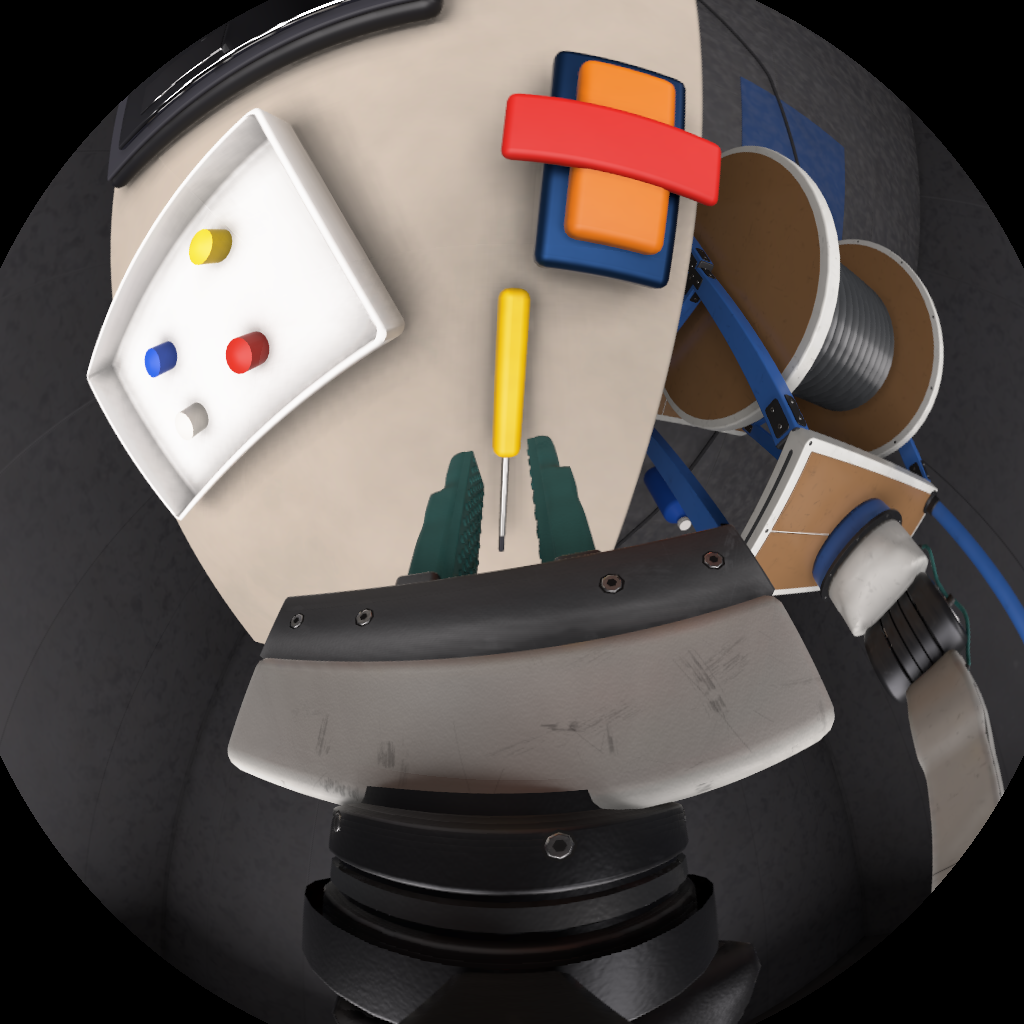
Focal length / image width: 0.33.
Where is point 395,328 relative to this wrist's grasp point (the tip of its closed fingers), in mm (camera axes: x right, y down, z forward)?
(-76, -104, 50)

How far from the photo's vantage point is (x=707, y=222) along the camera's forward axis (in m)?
0.399

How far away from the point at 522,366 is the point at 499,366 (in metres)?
0.016

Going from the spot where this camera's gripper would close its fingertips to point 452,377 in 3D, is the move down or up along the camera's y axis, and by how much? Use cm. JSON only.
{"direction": "up", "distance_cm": 8.4}

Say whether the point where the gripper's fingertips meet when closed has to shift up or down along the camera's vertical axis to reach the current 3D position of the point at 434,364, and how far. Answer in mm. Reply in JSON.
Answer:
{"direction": "up", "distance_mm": 93}

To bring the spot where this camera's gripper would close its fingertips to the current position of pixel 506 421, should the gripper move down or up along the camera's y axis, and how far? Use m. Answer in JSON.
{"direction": "up", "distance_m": 0.045}

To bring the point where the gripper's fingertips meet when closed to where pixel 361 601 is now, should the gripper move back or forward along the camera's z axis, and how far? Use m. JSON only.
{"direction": "back", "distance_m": 0.082}

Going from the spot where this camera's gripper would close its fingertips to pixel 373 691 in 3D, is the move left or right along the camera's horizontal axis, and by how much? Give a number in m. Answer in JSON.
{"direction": "left", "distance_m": 0.021}

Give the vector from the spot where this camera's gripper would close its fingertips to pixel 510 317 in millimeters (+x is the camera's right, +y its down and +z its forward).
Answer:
(2, -108, 52)

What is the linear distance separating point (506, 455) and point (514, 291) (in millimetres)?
123

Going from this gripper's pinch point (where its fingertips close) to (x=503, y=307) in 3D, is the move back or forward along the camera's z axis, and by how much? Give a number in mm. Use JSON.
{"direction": "forward", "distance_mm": 50}

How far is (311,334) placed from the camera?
21.7 centimetres

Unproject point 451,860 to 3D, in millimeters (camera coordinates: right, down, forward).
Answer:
(-6, 37, 22)

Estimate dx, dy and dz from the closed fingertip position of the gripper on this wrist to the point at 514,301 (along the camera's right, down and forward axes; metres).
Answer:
(0.005, -0.118, 0.046)

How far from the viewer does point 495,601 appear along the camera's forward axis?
0.062 metres

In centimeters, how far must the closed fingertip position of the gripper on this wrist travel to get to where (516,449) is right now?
11.2

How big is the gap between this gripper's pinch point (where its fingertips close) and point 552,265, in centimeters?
13.2

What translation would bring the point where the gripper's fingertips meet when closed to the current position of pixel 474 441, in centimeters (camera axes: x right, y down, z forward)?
(-2.9, -3.9, 13.6)

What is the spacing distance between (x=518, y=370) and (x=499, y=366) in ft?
0.045

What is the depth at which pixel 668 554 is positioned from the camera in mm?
61
